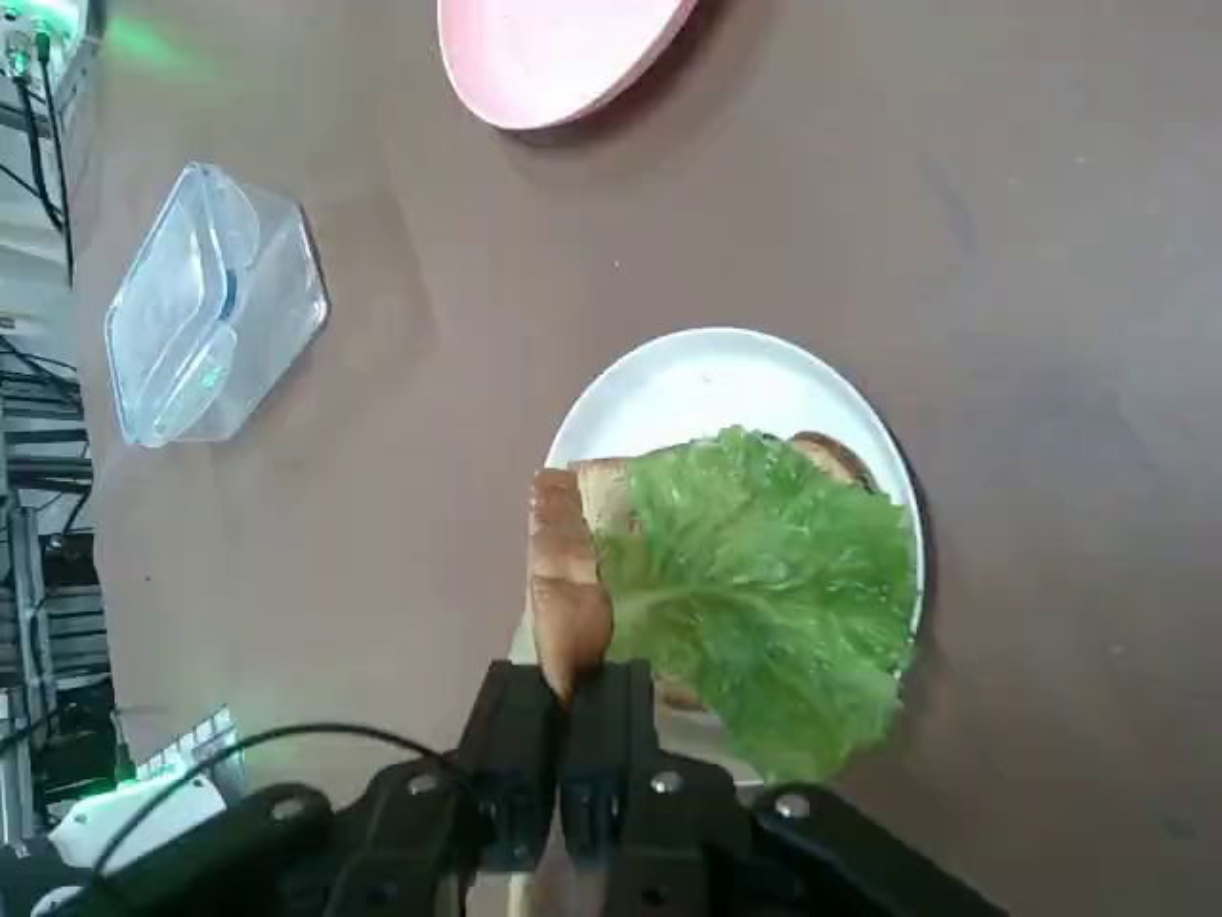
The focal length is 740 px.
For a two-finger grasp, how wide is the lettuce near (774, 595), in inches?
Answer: 4.9 in
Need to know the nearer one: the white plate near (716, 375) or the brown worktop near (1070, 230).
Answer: the brown worktop
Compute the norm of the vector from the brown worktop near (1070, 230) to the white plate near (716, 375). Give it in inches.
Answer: 5.4 in
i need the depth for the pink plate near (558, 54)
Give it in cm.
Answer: 38.8 cm
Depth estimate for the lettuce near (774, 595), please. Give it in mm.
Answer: 258 mm
